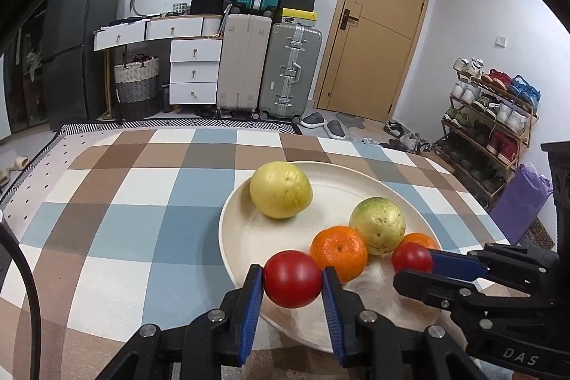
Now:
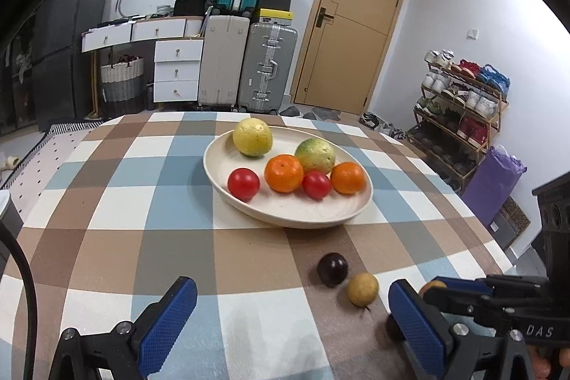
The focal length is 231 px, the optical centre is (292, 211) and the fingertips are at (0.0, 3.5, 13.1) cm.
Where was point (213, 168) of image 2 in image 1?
[231, 247]
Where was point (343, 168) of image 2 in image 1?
[416, 246]
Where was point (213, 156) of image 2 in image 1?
[230, 226]
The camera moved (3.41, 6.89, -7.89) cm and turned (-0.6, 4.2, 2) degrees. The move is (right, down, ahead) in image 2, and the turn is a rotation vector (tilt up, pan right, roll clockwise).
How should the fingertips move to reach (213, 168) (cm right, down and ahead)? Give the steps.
In image 1: (231, 247)
Lens distortion: small
With the camera's turn undone = (231, 247) rotated by (0.6, -4.2, -2) degrees = (214, 248)
Shift in y = 248 - 168 = 80 px
Pixels from centre = 248 - 211 = 37 px
Depth = (focal length × move down - pixels from centre × move ahead) / shift = (231 × 6.89 - 37 × (-7.89)) / 80 = (1591.59 - (-291.93)) / 80 = 1883.52 / 80 = 23.5 cm
Right of the camera ≈ -8.4 cm
Down from the camera ≈ -4.7 cm
From the fingertips = (right, down, depth) - fingertips = (-8.4, -4.7, 23.5) - (0.0, 3.5, 13.1) = (-8.4, -8.2, 10.4) cm
Between the fingers? no
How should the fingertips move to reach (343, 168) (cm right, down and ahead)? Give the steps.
In image 1: (416, 246)
Lens distortion: noticeable, but triangulation still works here
With the camera's turn undone = (416, 246) rotated by (0.6, -4.2, -2) degrees = (396, 238)
Shift in y = 238 - 168 = 70 px
Pixels from centre = 238 - 211 = 27 px
Depth = (focal length × move down - pixels from centre × move ahead) / shift = (231 × 6.89 - 27 × (-7.89)) / 70 = (1591.59 - (-213.03)) / 70 = 1804.62 / 70 = 25.8 cm
Right of the camera ≈ 5.9 cm
Down from the camera ≈ -5.0 cm
From the fingertips = (right, down, depth) - fingertips = (5.9, -5.0, 25.8) - (0.0, 3.5, 13.1) = (5.9, -8.5, 12.7) cm
Between the fingers? no
